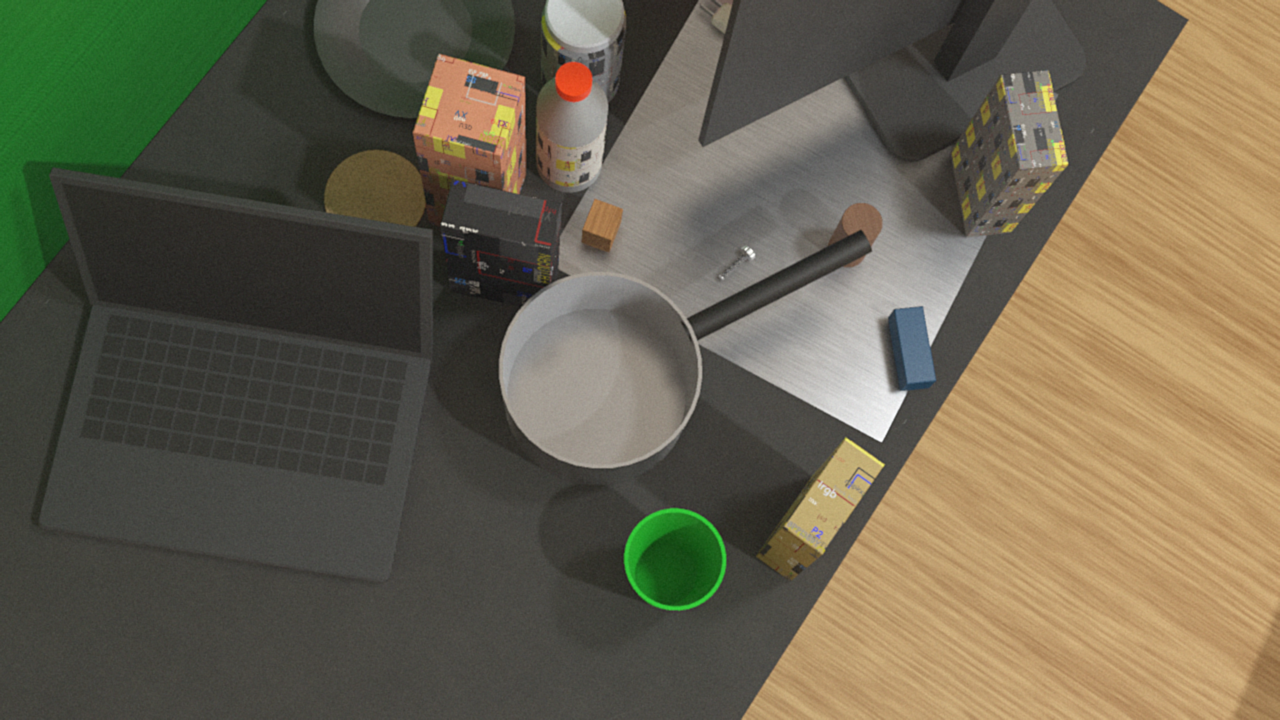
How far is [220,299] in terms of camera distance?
142.0cm

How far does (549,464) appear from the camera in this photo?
4.626ft

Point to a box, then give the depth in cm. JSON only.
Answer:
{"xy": [500, 243], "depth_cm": 133.0}

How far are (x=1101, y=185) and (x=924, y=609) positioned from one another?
706 mm

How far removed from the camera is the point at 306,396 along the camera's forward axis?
1.444m

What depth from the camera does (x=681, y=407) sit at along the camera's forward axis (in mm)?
1472

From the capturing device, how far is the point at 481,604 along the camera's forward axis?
4.661 ft

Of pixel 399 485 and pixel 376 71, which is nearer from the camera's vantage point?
pixel 399 485

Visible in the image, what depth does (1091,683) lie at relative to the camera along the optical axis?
2.304 metres

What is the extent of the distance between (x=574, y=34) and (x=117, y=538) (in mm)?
578

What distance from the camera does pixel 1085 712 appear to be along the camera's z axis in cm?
229.3

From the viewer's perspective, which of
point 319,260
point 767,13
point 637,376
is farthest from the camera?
point 637,376

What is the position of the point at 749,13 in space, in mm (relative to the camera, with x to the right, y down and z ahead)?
(80, -254, 1215)

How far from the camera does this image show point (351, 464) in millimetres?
1432

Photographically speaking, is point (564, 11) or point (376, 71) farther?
point (376, 71)

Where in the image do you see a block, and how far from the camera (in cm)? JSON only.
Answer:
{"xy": [911, 348], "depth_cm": 147.4}

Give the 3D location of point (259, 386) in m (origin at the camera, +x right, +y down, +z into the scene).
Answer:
(-0.332, 0.023, 1.444)

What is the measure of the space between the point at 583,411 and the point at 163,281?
14.85 inches

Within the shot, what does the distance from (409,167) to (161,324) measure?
26.2 cm
